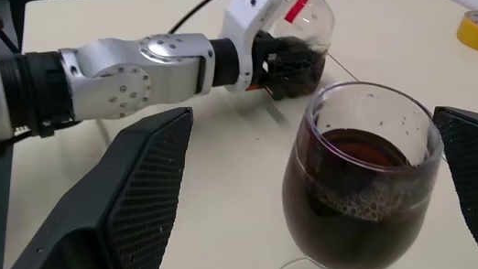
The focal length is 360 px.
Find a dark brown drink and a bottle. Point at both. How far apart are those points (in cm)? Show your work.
Dark brown drink: at (353, 216), depth ~ 14.8 cm
Bottle: at (304, 28), depth ~ 36.9 cm
Difference in the image plane ~ 11.2 cm
Depth difference = 36.9 - 14.8 = 22.1 cm
Total distance = sqrt(difference in the image plane**2 + depth difference**2) = sqrt(11.2**2 + 22.1**2) = 24.8 cm
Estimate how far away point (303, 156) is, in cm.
15.8
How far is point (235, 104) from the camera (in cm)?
40.1
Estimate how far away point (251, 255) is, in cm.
26.9
